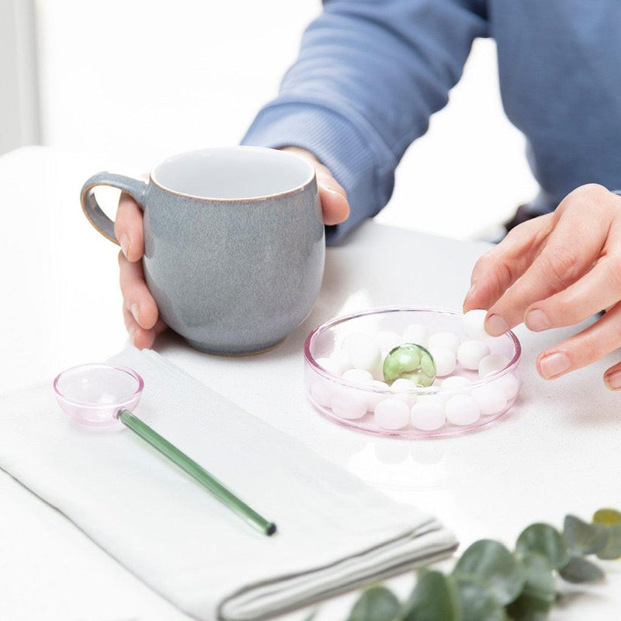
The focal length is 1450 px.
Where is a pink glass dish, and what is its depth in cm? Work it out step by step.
Position in the image: (397, 324)
Edge pixels: (304, 364), (517, 375)
Apparent span = √((517 − 304)² + (375 − 364)²) = 213 px
Real span ≈ 10.2 cm
Distance from the camera = focal length × real span ÷ apparent span = 1450 × 10.2 ÷ 213 = 69.4 cm
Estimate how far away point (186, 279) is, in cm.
70.2
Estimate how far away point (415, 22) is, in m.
0.989
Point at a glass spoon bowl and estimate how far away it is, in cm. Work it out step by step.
Position in the image: (98, 393)
Edge pixels: (56, 395), (141, 391)
Apparent span = √((141 − 56)² + (395 − 391)²) = 85 px
Real span ≈ 3.9 cm
Distance from the camera = focal length × real span ÷ apparent span = 1450 × 3.9 ÷ 85 = 66.5 cm
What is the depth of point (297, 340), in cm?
74.8
